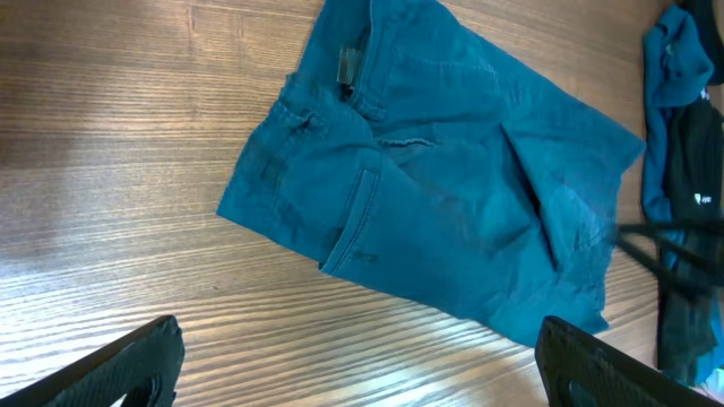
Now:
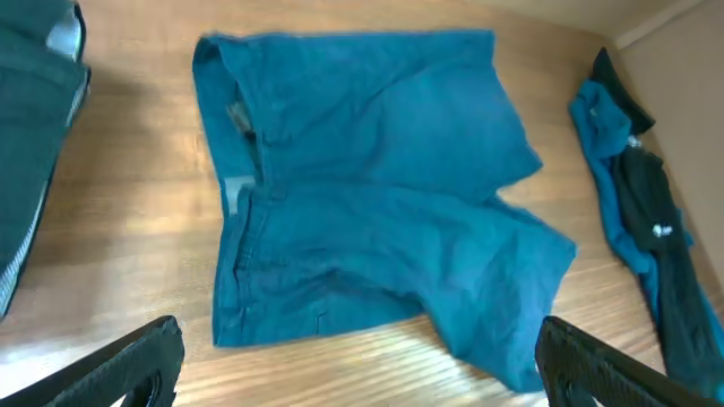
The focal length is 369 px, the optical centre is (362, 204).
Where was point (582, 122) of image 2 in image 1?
[653, 61]
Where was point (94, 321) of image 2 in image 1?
[56, 244]
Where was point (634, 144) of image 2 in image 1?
[703, 96]
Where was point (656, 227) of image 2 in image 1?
[696, 195]
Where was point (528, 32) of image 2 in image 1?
out of view
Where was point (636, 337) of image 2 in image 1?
[639, 304]
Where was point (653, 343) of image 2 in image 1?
[653, 309]
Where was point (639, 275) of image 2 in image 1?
[662, 243]
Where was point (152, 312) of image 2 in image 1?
[131, 237]
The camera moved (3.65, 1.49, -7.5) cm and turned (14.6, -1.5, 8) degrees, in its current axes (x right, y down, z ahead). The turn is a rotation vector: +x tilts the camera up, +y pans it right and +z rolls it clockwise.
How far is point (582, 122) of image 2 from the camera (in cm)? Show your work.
Match in image 1: (653, 61)
Lens distortion: small
With the camera's turn undone = (653, 61) rotated by (-14.6, 1.5, -8) degrees = (631, 123)
Disparity in x = 631 - 582 = 49 px
Pixels from centre = 631 - 362 = 269 px
Depth = (focal length * move right - pixels from centre * move ahead) / disparity = (369 * 3.65 - 269 * (-7.5)) / 49 = (1346.85 - (-2017.5)) / 49 = 3364.35 / 49 = 68.7 cm
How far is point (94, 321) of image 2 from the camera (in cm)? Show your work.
Match in image 1: (56, 244)
Lens distortion: small
With the camera's turn undone = (56, 244) rotated by (-14.6, 1.5, -8) degrees = (65, 387)
Disparity in y = 387 - 321 = 66 px
Pixels from centre = 387 - 204 = 183 px
Depth = (focal length * move down - pixels from centre * move ahead) / disparity = (369 * 1.49 - 183 * (-7.5)) / 66 = (549.81 - (-1372.5)) / 66 = 1922.31 / 66 = 29.1 cm
